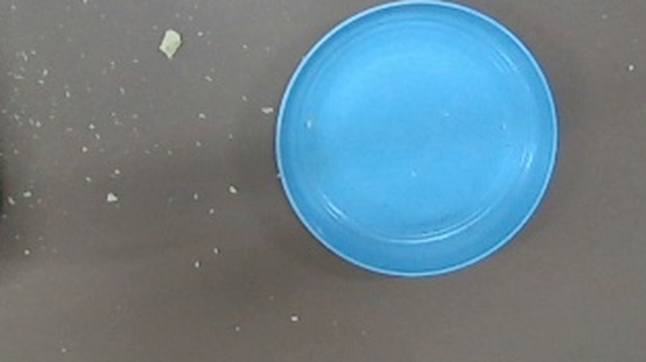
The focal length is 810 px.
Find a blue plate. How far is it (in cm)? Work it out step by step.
Location: (417, 125)
Edges: (278, 137), (555, 137)
Size in the image = 555 - 278 = 277 px
Physical size ≈ 19.8 cm
Distance = focal length × physical size / size in the image = 810 × 19.8 / 277 = 57.9 cm
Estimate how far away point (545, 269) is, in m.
0.603
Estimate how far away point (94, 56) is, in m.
0.573
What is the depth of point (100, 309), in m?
0.599
